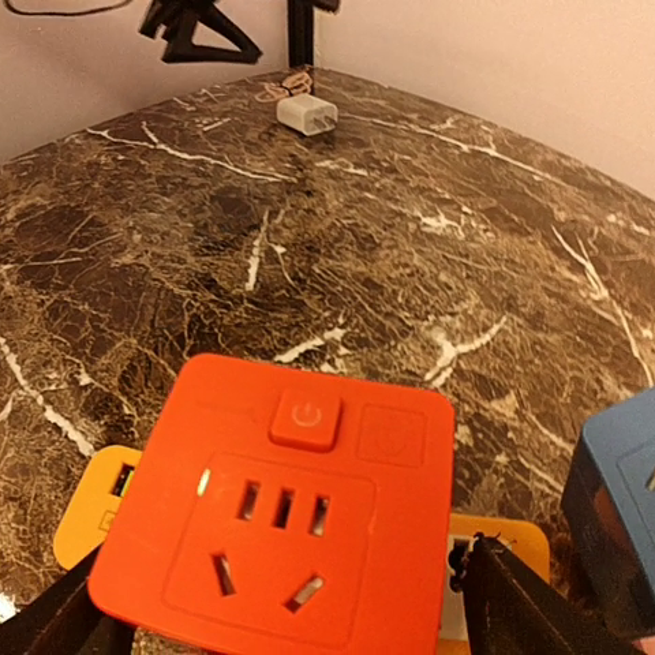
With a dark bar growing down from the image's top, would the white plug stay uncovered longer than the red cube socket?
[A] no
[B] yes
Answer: A
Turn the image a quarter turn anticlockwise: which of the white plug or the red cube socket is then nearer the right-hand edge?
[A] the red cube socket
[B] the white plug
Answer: A
